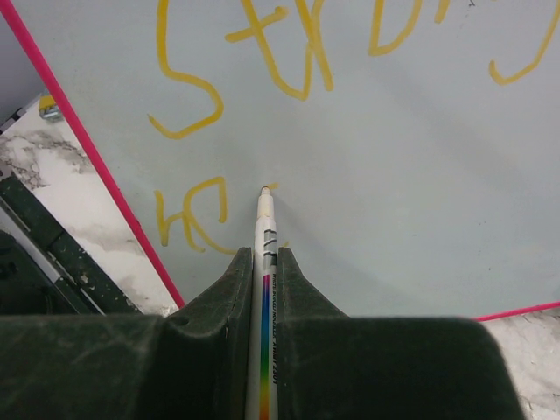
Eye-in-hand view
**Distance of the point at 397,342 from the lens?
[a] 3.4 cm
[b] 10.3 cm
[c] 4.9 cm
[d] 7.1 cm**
a

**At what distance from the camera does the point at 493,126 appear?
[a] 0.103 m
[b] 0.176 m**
b

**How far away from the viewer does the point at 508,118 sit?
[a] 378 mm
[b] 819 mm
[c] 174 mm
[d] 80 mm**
c

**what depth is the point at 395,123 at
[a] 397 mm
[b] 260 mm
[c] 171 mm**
c

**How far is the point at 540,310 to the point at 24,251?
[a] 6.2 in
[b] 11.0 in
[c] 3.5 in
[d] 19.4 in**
d

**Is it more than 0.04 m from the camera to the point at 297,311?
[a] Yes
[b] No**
a

